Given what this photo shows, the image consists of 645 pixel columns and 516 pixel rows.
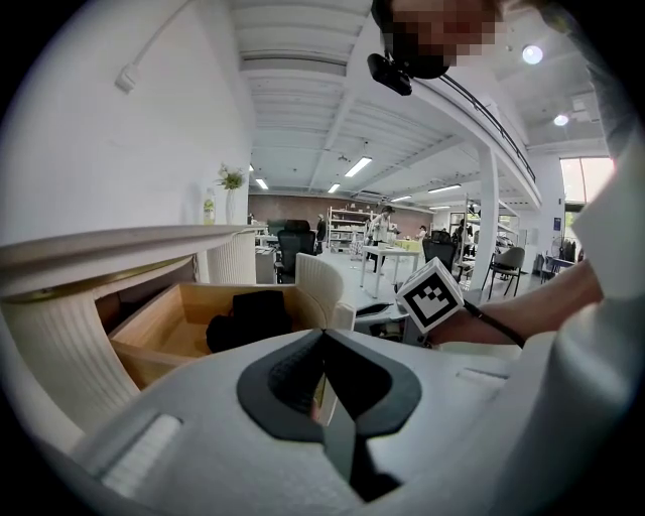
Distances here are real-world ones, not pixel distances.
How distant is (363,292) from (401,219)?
336.5 centimetres

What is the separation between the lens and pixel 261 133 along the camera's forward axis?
7.669 feet

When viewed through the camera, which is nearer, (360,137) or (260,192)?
(360,137)

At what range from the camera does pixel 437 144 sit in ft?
6.802

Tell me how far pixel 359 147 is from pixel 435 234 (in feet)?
8.101

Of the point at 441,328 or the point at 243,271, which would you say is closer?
the point at 441,328

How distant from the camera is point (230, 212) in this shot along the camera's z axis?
0.816m

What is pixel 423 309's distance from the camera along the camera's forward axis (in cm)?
17.2

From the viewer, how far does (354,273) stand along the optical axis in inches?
139.30

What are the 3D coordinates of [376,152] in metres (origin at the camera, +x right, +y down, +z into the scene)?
(1.270, -2.415, 2.980)

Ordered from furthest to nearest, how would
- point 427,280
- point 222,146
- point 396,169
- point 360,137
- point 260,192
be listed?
point 260,192, point 396,169, point 360,137, point 222,146, point 427,280

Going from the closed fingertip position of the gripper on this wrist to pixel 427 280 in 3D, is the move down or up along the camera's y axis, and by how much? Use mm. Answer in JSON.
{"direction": "up", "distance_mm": 23}

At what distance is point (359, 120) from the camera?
6.381 ft

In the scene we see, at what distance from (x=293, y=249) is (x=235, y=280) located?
1239 mm

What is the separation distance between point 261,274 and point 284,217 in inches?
124.07

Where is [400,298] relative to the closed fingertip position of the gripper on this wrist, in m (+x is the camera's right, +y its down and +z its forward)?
(0.098, 0.002, 0.075)

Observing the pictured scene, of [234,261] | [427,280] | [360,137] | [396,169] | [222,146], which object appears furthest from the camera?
[396,169]

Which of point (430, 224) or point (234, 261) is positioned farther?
point (430, 224)

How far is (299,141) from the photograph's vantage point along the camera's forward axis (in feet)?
8.944

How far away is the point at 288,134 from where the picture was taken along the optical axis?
245.5 cm

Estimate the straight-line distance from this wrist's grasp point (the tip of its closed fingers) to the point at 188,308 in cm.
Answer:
35.5

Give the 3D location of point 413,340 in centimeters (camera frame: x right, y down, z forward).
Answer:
(13.4, 12.1, 18.4)

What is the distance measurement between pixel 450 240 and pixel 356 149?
2.728 meters

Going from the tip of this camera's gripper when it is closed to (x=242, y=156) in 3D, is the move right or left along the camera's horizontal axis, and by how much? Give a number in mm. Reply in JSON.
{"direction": "left", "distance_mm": 992}

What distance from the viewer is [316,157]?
3.483 meters

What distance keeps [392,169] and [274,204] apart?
362.4cm

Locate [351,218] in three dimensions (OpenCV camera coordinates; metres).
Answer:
(0.973, -1.270, 4.796)
